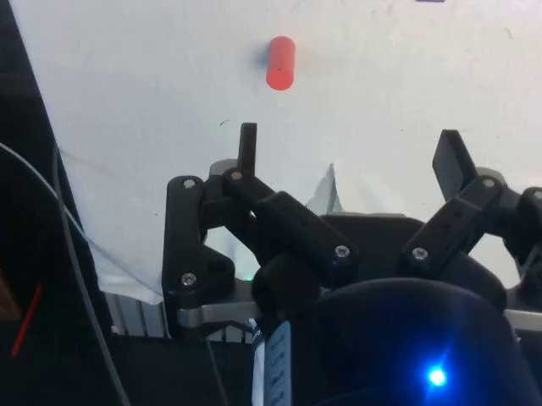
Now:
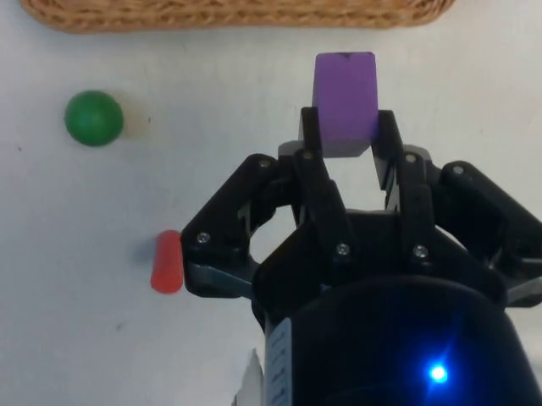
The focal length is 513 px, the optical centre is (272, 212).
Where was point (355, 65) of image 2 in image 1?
out of view
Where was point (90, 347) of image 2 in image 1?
[194, 139]
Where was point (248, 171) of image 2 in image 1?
moved
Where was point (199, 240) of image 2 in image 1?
moved
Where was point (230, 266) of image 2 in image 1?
moved
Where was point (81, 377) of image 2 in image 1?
[183, 166]
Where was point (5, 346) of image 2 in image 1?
[125, 127]
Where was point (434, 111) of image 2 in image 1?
out of view
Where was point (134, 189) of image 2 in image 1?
out of view
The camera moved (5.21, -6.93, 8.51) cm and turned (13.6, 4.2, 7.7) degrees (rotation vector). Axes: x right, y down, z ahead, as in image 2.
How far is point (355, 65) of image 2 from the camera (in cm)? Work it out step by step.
Same point in image 1: out of view, so can't triangulate
Depth by eye ≈ 21.1 cm
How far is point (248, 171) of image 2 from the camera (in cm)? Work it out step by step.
Same point in image 1: it moved, so can't triangulate
Depth by eye ≈ 18.1 cm
